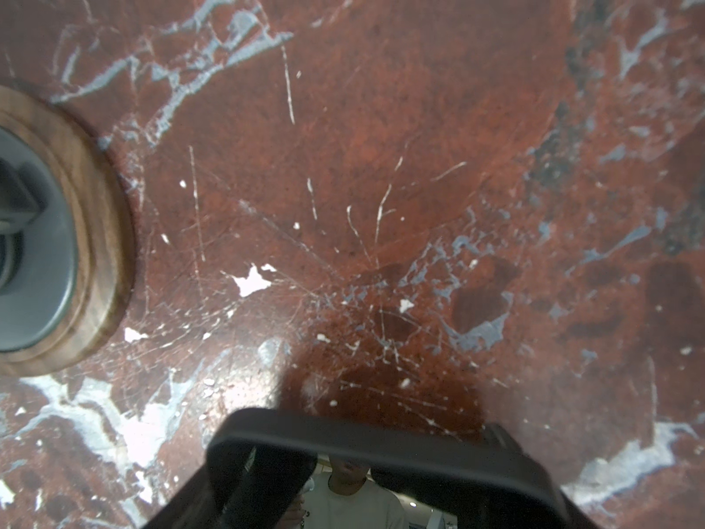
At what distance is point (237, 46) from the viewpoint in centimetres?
9.3

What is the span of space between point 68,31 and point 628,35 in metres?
0.168

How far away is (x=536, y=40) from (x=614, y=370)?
9.4 cm

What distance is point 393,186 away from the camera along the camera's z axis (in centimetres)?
9.1

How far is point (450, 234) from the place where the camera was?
0.297 ft

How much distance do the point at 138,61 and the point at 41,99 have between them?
0.116 ft

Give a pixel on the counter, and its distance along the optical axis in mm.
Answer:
[410,137], 89 mm

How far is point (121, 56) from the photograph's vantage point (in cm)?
9.9

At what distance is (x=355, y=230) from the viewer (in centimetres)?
9.5

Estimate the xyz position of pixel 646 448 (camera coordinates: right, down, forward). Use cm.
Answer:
(9.3, 5.4, 8.9)

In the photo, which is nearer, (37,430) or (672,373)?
(672,373)

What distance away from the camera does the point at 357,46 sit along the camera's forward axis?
0.088 meters

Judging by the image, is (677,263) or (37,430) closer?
(677,263)

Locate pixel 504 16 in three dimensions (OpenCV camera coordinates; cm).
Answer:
(4.2, -6.4, 8.1)

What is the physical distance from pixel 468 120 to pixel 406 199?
0.028m

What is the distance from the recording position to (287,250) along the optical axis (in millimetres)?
99

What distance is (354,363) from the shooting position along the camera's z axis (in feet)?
0.326

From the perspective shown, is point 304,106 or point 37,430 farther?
point 37,430

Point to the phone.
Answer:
(365,440)
